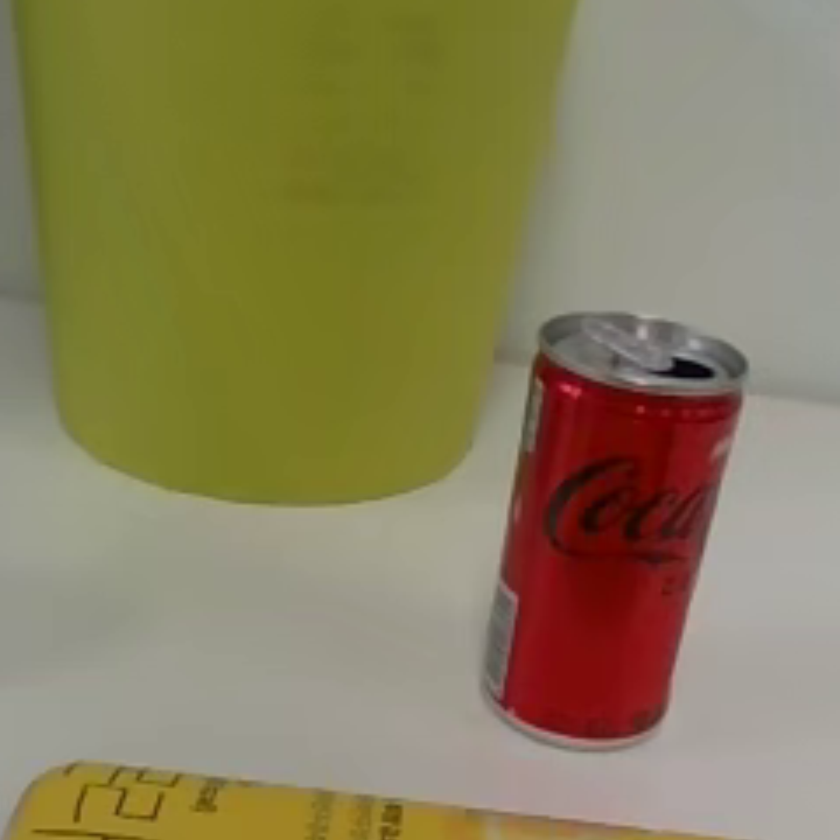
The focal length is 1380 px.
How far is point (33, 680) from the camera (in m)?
0.357
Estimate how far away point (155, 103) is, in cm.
39.4
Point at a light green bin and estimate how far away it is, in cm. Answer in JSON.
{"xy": [292, 75], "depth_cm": 38.6}
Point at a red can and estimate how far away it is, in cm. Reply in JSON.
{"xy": [617, 470], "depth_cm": 32.2}
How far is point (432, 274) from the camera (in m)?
0.443
